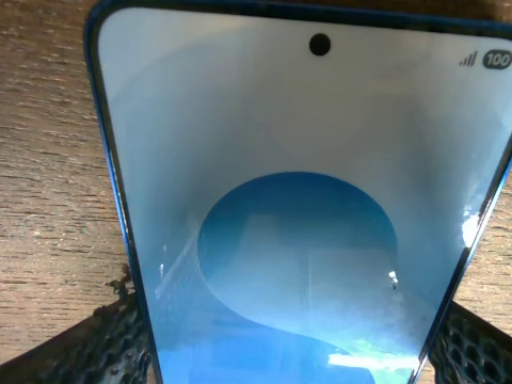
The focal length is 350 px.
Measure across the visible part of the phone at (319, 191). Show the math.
Physical span ~ 8.1 cm
Edge pixels: (114, 191), (498, 191)
Span in pixels = 498 - 114 = 384 px
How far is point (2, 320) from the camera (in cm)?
10.5
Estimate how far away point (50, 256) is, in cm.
9.3
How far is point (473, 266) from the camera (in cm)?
9.1
